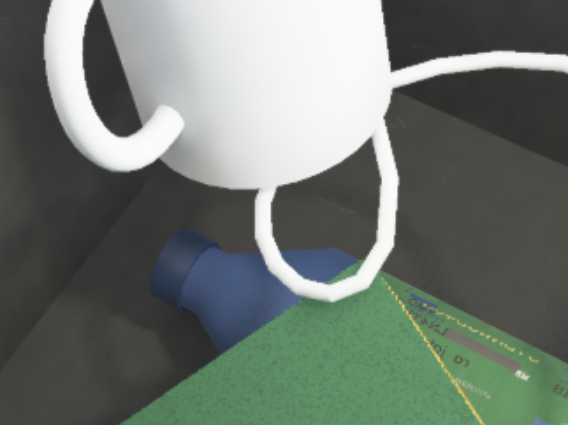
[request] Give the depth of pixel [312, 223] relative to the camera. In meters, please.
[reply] about 0.57 m
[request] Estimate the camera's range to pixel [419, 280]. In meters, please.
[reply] about 0.56 m
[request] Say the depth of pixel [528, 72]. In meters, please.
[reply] about 0.55 m
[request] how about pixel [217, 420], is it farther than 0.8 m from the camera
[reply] nope
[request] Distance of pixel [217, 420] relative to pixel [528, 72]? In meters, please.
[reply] about 0.22 m
